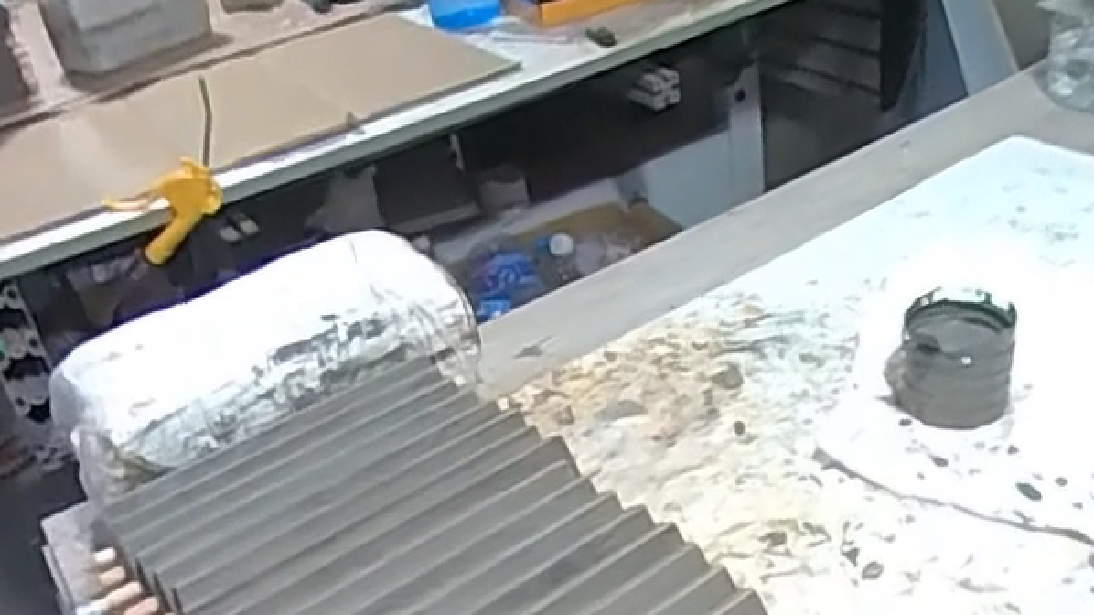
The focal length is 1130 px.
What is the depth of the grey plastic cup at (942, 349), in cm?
66.0
